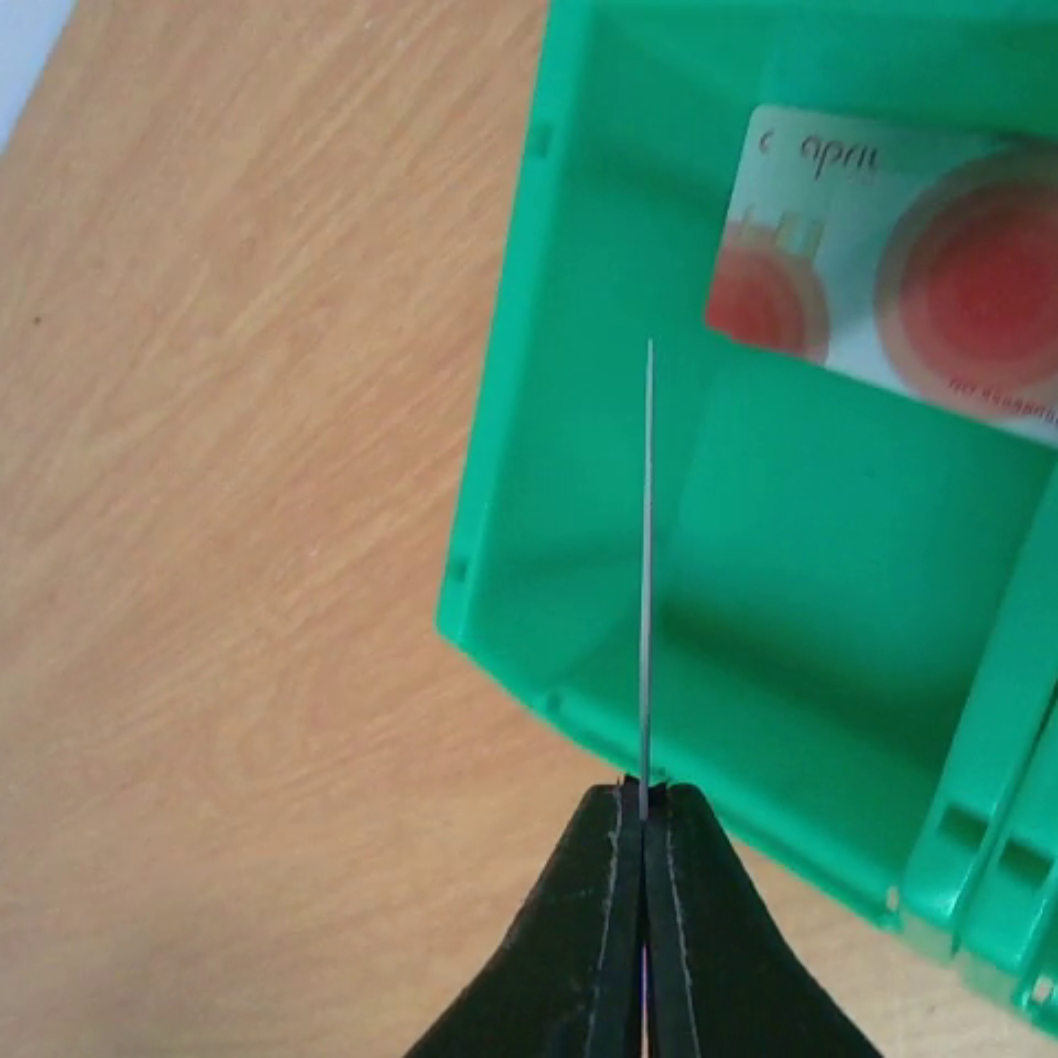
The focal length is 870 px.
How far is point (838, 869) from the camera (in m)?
0.181
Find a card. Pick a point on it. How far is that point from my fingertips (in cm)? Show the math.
Where the fingertips would meet: at (643, 830), depth ≈ 9.5 cm
Card: at (940, 265), depth ≈ 18.4 cm
Ahead = object depth − fingertip depth = 18.4 − 9.5 = 8.9 cm
Right of the fingertips ≈ 6.4 cm
Down from the fingertips ≈ -8.9 cm
Straight-line distance = √(ahead² + right² + down²) = √(8.9² + 6.4² + (-8.9)²) = 14.1 cm
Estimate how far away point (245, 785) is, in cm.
39.2
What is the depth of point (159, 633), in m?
0.422
